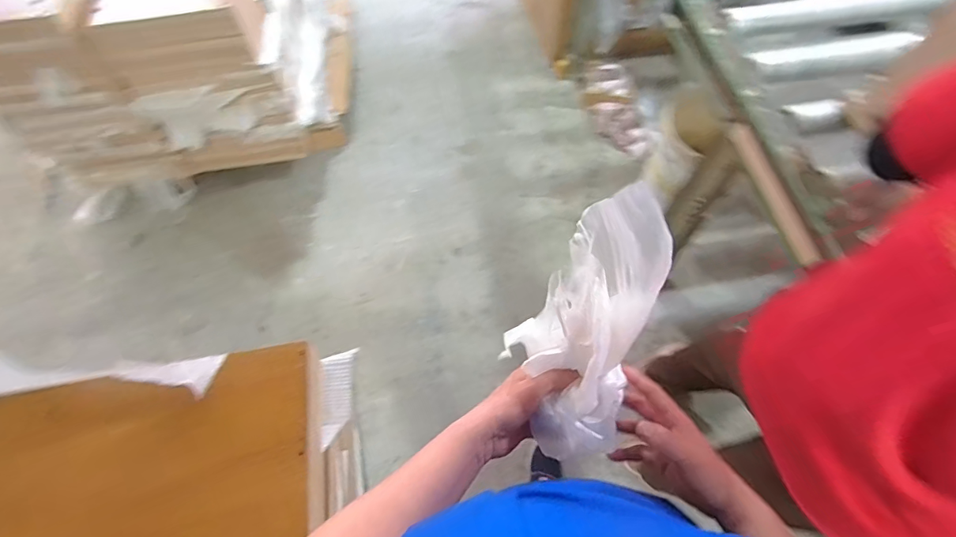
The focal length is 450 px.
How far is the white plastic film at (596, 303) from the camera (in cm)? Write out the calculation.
Edges: (640, 179), (553, 458)
Physical size ≈ 27.6 cm
Size in the image = sqrt((640 - 553)^2 + (458 - 179)^2) = 292 px
Depth = focal length * physical size / size in the image = 450 * 27.6 / 292 = 42.5 cm
